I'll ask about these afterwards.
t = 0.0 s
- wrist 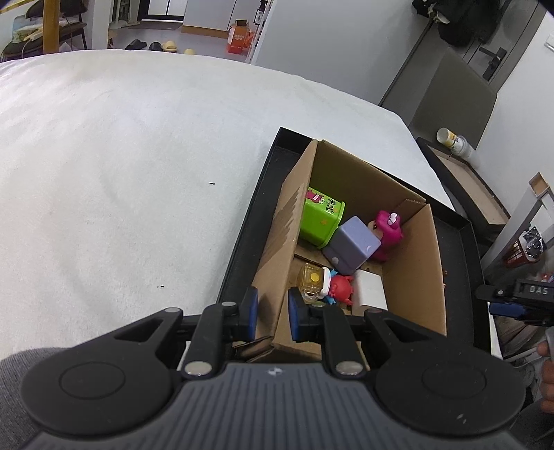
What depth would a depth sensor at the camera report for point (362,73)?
138.2cm
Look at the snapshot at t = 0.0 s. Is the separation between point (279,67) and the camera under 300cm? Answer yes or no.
Yes
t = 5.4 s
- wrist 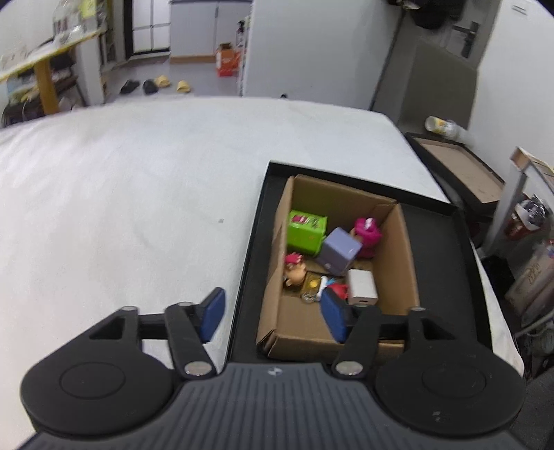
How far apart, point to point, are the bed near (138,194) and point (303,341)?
35.9cm
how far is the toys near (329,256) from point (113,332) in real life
27.8cm
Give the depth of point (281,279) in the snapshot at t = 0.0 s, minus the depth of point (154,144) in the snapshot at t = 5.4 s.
-35.1cm
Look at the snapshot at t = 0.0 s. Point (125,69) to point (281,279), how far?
58.5cm
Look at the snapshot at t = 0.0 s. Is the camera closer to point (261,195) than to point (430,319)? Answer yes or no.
No
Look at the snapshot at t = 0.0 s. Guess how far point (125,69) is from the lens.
42.1cm
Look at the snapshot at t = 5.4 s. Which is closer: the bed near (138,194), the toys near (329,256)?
The toys
